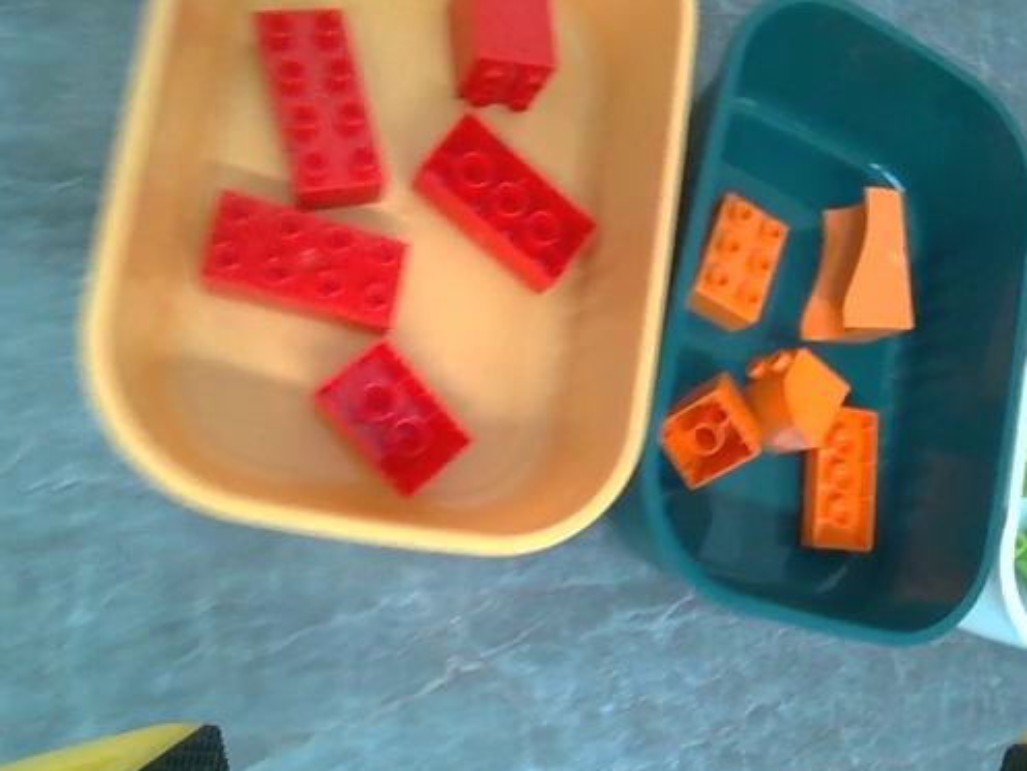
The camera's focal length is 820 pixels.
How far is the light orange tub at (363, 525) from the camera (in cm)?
24.3
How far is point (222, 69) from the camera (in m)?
0.274
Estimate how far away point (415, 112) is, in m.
0.311
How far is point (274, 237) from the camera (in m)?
0.267
